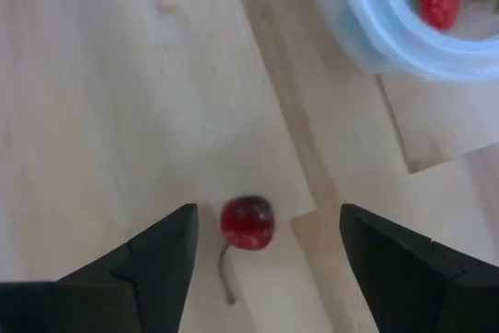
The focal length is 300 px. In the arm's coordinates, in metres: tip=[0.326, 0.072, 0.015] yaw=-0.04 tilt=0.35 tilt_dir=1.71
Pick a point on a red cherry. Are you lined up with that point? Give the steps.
Red cherry: at (248, 222)
Spot straight below the gripper: (277, 207)
Offset right in the image: about -0.013 m
Offset up in the image: about -0.005 m
Image right, in the arm's axes = (cos(yaw), sin(yaw)) = (cos(-0.04), sin(-0.04)) = (0.999, -0.040)
Image up, in the arm's axes = (-sin(yaw), cos(yaw)) = (0.040, 0.999)
Move = offset right * image right + offset up * image up = -0.013 * (0.999, -0.040) + (-0.005) * (0.040, 0.999) = (-0.013, -0.004) m
New position = tip + move = (0.326, 0.072) + (-0.013, -0.004) = (0.313, 0.068) m
Length of the move = sqrt((-0.013)^2 + (-0.004)^2) = 0.014 m
Lined up (within 0.02 m)? 0.014 < 0.02, so yes
